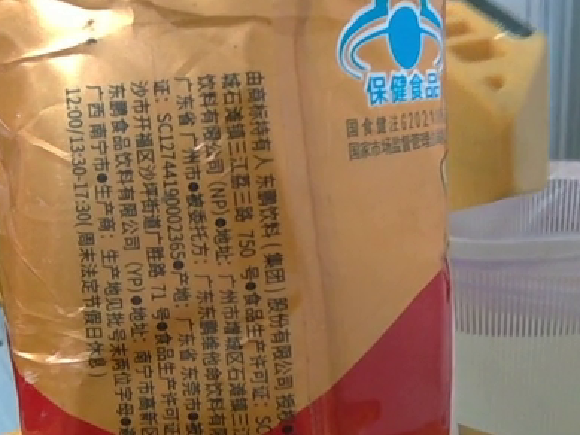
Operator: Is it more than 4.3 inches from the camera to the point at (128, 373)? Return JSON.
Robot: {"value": false}
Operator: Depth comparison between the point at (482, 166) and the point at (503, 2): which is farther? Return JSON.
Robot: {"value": "point at (503, 2)"}
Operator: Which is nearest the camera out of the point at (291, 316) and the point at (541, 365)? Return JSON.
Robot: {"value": "point at (291, 316)"}
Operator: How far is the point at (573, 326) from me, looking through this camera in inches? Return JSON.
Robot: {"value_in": 22.2}
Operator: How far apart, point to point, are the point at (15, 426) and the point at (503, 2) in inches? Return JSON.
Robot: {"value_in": 31.3}
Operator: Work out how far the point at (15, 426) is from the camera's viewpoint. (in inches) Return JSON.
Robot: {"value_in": 17.6}
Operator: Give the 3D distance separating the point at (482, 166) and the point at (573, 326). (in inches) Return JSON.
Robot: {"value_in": 20.3}
